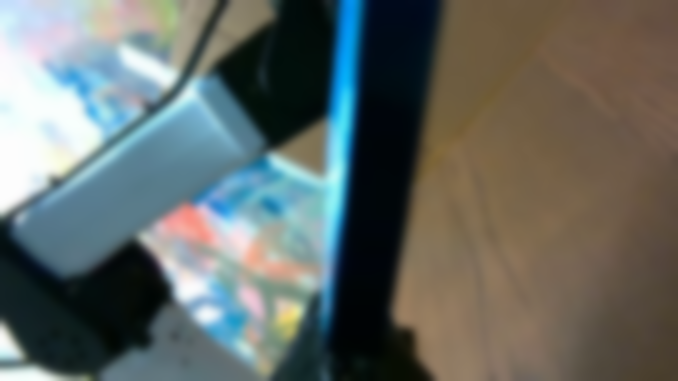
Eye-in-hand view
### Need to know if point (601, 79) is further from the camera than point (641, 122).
yes

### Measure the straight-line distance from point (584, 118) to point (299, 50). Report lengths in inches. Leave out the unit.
15.9

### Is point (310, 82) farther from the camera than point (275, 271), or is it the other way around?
point (275, 271)

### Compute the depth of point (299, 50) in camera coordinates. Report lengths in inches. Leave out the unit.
6.7

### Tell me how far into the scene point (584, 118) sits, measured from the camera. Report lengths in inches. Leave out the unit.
16.3

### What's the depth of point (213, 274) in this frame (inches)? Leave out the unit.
44.8

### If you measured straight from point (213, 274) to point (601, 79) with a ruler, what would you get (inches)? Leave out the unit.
43.7

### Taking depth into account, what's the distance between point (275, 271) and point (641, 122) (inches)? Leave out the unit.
37.6

